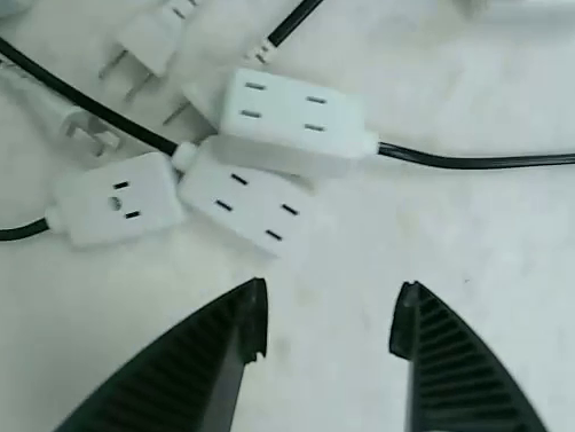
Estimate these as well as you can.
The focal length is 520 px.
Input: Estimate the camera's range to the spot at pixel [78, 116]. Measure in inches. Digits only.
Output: 8.6
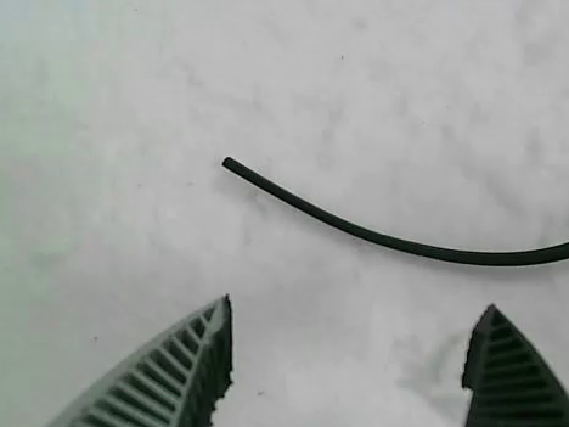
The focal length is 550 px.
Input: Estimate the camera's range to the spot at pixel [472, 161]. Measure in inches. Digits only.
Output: 7.0
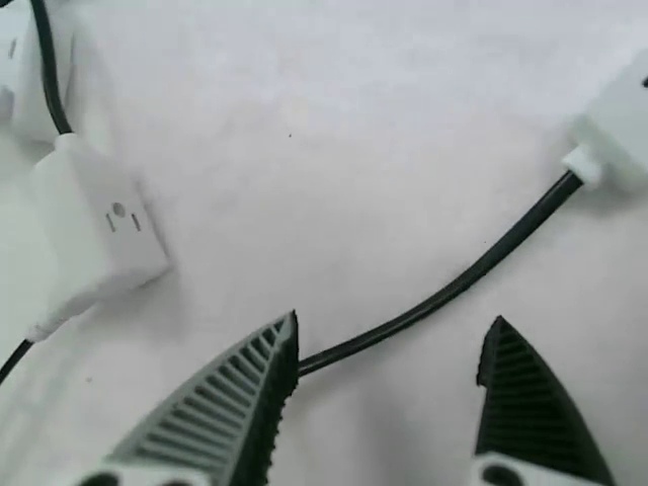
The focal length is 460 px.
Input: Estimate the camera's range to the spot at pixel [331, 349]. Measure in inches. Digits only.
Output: 6.0
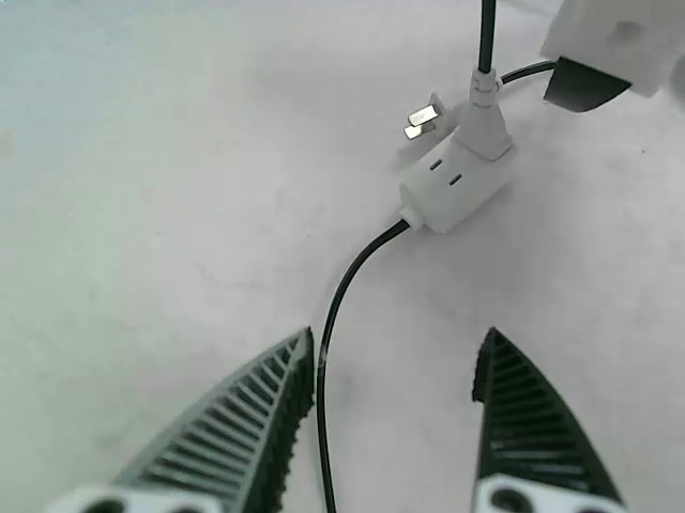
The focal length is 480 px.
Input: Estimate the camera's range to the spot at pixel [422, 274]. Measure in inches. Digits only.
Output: 8.2
